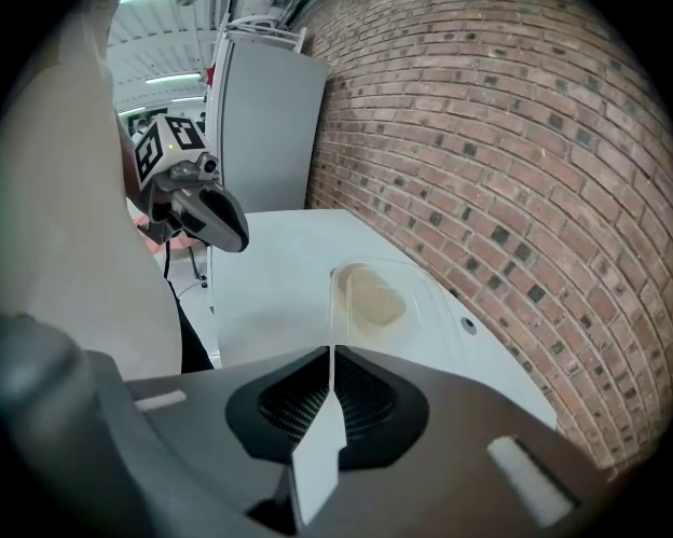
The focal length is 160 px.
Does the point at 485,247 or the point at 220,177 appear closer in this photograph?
the point at 485,247

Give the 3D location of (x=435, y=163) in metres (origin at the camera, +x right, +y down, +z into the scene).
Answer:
(0.308, -0.329, 0.408)

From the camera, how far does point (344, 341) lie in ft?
0.92

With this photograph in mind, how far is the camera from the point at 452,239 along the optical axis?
43.6cm

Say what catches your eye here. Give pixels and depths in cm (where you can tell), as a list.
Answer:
- container (371, 298): 36.1 cm
- clear plastic lid (423, 289)

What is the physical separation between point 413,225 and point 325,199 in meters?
0.59

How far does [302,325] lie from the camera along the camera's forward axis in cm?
28.9

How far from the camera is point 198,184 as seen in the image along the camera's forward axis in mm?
155

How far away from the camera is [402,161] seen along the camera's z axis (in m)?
0.49

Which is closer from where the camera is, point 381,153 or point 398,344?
point 398,344

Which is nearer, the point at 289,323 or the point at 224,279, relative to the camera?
the point at 289,323

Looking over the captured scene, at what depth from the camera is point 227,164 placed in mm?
601

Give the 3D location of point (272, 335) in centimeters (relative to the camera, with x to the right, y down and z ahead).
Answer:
(-11.1, 11.6, 25.9)

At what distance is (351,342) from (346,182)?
0.73m

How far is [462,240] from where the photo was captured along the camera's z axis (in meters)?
0.41

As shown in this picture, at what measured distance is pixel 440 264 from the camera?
0.49 meters

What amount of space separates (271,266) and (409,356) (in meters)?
0.37

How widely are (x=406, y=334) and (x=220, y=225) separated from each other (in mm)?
372
